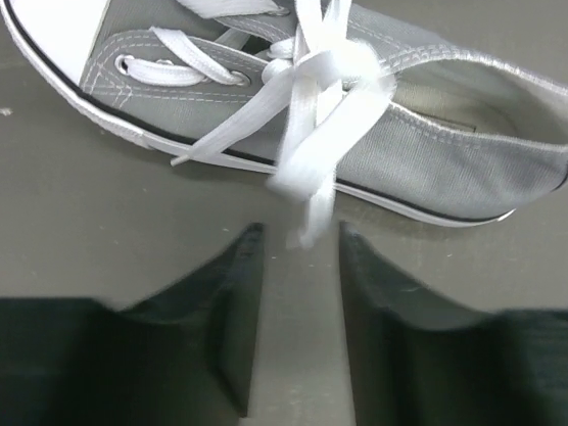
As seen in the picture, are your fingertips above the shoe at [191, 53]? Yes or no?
no
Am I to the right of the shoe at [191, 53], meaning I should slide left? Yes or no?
yes
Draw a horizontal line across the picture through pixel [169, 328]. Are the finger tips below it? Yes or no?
no
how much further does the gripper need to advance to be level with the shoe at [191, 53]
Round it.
roughly 6 centimetres
